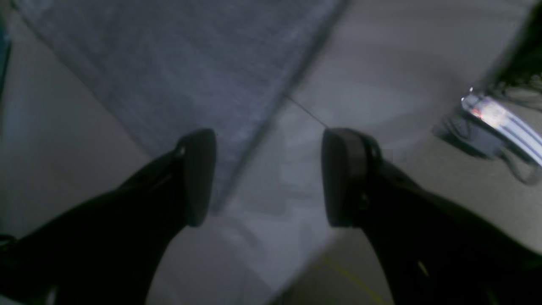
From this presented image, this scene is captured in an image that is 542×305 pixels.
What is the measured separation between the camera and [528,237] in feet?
2.26

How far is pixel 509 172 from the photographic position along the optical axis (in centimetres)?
68.7

